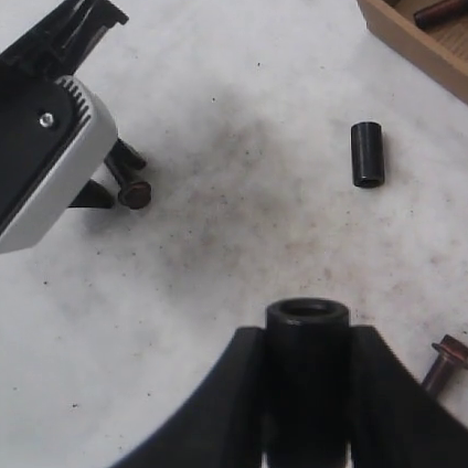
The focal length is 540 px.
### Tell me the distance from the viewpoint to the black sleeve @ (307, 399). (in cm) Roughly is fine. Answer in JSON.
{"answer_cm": 11}

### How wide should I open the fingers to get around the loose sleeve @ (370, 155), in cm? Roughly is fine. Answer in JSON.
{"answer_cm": 2}

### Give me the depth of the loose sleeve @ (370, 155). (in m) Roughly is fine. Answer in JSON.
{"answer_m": 0.29}

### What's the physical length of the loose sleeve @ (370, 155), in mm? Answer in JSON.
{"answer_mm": 37}

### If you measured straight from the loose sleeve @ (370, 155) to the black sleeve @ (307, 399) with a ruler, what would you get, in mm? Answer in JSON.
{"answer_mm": 204}

